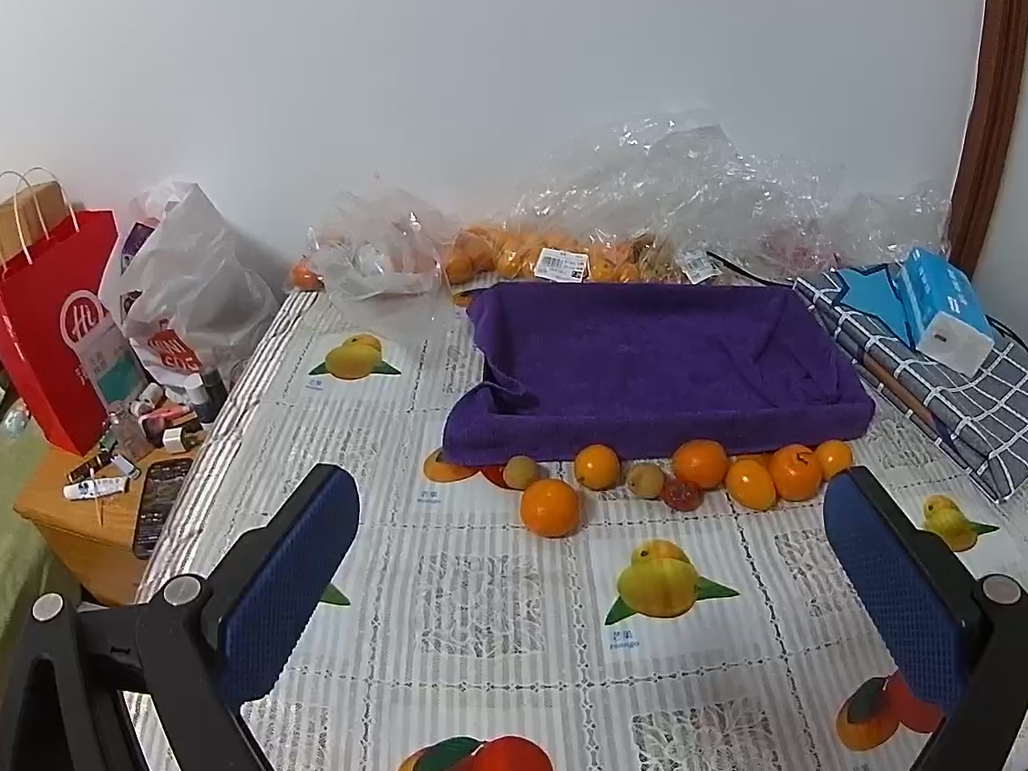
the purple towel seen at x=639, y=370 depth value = 0.52 meters.
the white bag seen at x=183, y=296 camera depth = 0.53 meters.
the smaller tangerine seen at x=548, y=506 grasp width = 0.04 meters.
